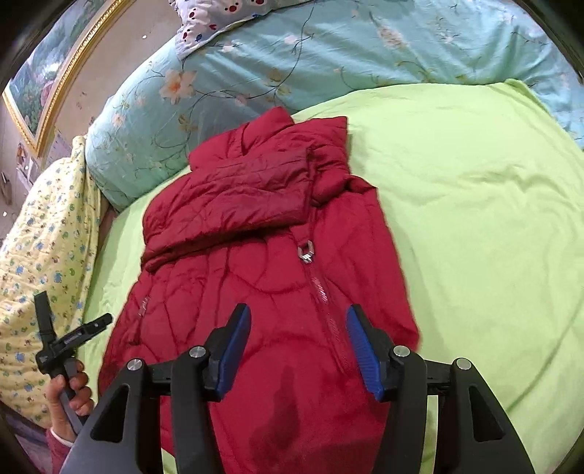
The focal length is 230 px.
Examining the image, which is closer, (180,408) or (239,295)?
(180,408)

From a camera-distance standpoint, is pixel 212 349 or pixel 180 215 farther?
pixel 180 215

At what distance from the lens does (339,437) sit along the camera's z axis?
11.8 cm

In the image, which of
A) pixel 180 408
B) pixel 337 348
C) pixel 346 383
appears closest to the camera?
pixel 180 408

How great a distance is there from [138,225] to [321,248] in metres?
0.63

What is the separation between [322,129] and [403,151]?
0.13 meters

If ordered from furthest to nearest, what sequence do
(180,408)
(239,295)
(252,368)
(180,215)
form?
(180,215), (239,295), (252,368), (180,408)

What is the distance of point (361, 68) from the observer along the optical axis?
37.5 cm

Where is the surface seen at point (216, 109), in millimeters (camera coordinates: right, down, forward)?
(-200, -352, 461)

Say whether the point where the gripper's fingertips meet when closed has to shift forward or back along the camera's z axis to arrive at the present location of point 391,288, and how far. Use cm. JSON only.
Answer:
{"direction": "forward", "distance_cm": 2.5}

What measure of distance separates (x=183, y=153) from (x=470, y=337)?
722mm

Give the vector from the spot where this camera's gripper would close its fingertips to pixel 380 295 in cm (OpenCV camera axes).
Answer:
(6.2, -0.2, 2.8)

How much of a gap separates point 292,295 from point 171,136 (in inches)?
22.44

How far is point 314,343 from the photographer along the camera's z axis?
0.18 meters

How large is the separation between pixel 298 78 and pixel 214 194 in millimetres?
344

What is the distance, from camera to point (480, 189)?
0.20 meters

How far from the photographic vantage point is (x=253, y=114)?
48.3 centimetres

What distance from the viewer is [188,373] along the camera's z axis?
0.06m

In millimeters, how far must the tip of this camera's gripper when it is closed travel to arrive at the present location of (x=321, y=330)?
68

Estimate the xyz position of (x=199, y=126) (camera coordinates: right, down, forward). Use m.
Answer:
(-0.256, -0.325, 0.491)

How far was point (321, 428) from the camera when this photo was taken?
0.13 metres

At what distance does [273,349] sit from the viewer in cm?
19.3

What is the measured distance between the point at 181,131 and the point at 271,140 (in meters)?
0.34

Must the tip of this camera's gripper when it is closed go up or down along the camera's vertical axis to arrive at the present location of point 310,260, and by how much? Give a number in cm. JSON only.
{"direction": "up", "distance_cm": 2.5}

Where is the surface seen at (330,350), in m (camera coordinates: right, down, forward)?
(0.028, 0.082, 0.168)

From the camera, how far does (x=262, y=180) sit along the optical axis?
11.97 inches

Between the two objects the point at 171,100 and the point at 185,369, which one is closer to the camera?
the point at 185,369
